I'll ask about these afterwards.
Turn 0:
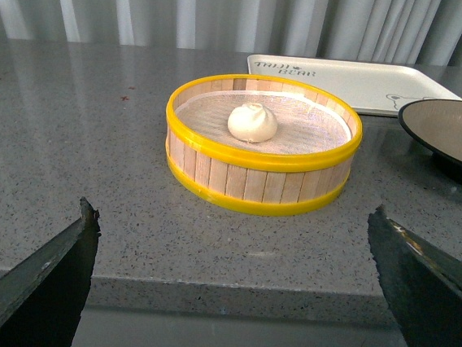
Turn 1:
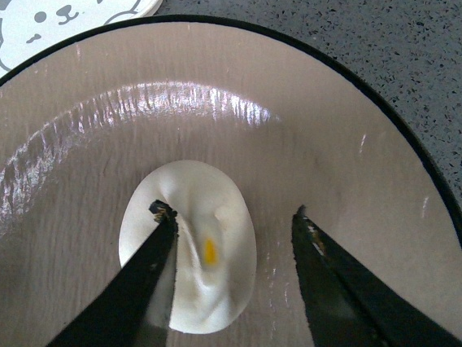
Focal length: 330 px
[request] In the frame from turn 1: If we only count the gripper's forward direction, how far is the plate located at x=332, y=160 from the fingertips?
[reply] 3.2 centimetres.
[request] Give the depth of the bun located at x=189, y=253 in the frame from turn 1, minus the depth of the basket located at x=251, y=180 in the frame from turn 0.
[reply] -18.7 centimetres.
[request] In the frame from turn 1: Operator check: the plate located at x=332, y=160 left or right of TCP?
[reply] Right.
